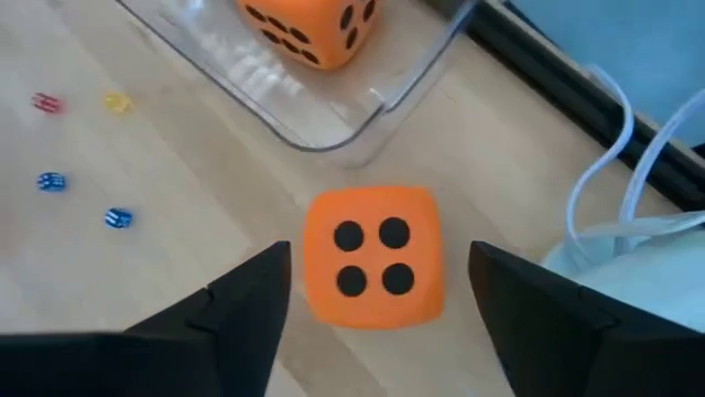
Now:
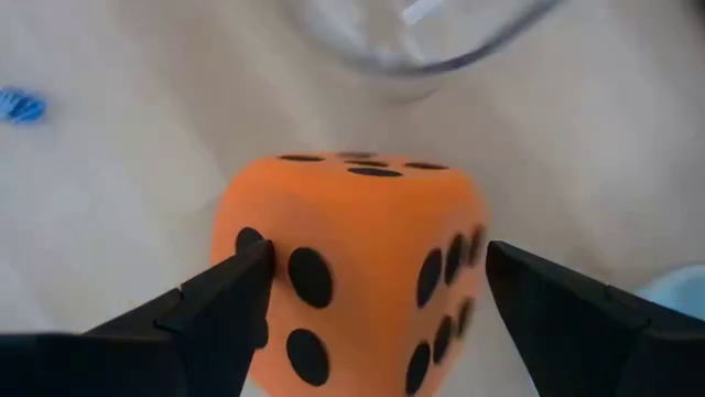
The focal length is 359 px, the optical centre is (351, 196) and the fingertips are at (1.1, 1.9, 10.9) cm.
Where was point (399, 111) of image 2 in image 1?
[355, 174]
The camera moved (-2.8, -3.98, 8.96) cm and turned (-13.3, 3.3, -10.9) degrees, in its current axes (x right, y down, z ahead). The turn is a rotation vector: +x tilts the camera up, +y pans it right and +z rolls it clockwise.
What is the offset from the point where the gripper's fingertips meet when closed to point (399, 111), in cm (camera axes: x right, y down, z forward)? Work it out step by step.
Match in image 1: (355, 174)
Lens distortion: small
Without the rotation = (355, 174) rotated by (13.3, -3.3, 10.9) degrees = (347, 87)
Shift in x = 347 - 399 = -52 px
Pixels from centre = 347 - 351 = -4 px
Depth = (focal length · move right - pixels from centre · move ahead) / shift = (359 · (-2.8) - (-4) · 8.96) / (-52) = (-1005.2 - (-35.84)) / (-52) = -969.36 / (-52) = 18.6 cm
Right of the camera = (x - centre x) · depth / focal length = (399 - 351) · 18.6 / 359 = 2.5 cm
Down from the camera = (y - centre y) · depth / focal length = (111 - 196) · 18.6 / 359 = -4.4 cm
Offset = (right, down, depth) - fingertips = (2.5, -4.4, 18.6) - (1.1, 1.9, 10.9) = (1.4, -6.3, 7.7) cm
Would the fingertips close on that exact spot? no
